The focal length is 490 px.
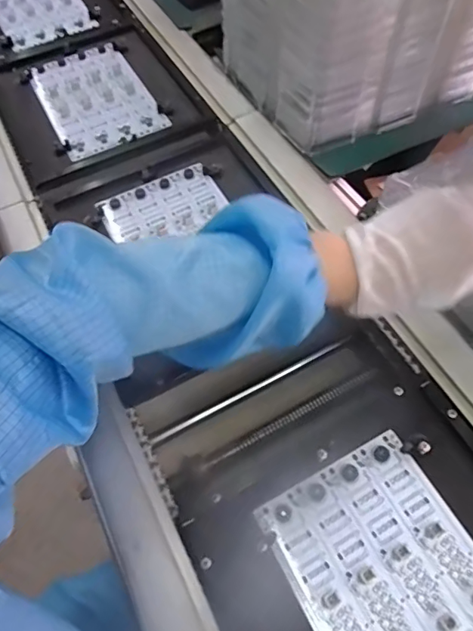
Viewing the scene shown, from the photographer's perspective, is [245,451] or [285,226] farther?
[245,451]

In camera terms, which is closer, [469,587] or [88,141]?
[469,587]

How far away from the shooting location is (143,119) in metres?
0.61

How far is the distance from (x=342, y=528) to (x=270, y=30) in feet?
1.62

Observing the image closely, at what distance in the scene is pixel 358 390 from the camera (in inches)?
19.14

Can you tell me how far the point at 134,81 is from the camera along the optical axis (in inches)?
25.77

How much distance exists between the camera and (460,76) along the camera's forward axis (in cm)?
58.3

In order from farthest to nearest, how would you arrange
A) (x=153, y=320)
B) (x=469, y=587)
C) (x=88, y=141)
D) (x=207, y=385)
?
(x=88, y=141), (x=207, y=385), (x=469, y=587), (x=153, y=320)

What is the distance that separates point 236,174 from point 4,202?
0.860 feet

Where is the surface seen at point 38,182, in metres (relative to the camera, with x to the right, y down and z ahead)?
(-0.231, -0.155, 0.555)

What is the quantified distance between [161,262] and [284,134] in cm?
34.3

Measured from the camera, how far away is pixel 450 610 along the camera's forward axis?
344 mm

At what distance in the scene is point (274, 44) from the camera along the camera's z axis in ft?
1.71

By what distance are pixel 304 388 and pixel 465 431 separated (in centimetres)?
16.8

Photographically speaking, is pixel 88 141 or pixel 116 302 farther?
pixel 88 141

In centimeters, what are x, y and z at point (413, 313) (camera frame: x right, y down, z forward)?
(16.0, -0.2, 44.4)

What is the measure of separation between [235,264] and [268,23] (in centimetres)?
35.0

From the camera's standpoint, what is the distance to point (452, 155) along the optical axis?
46.6cm

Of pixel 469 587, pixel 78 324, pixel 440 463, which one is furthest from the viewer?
pixel 440 463

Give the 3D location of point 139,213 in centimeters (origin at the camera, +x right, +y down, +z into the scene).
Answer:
(-10.8, -11.3, 53.3)

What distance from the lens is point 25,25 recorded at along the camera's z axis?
73.6cm

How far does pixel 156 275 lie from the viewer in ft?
0.98

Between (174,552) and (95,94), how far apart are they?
0.57 m
